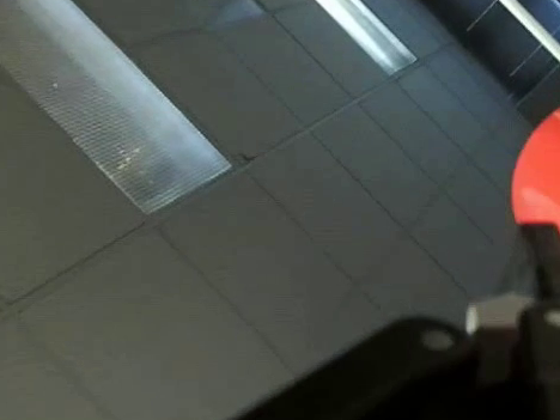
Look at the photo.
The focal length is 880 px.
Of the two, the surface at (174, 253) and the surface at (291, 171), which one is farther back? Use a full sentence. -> Depth comparison of the surface at (174, 253) and the surface at (291, 171): the farther is the surface at (291, 171).
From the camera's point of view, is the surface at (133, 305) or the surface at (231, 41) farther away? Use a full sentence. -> In this photo, of the surface at (231, 41) and the surface at (133, 305), the more distant one is the surface at (231, 41).
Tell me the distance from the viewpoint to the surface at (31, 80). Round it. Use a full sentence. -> The distance between the lens and the surface at (31, 80) is 2.8 meters.
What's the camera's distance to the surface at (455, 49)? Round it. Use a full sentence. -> Seen from the camera, the surface at (455, 49) lies at a depth of 5.9 meters.
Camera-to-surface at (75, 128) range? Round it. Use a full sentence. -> The surface at (75, 128) lies at roughly 2.8 meters from the camera.
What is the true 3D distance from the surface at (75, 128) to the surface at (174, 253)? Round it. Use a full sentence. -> The distance of the surface at (75, 128) from the surface at (174, 253) is about 0.5 meters.
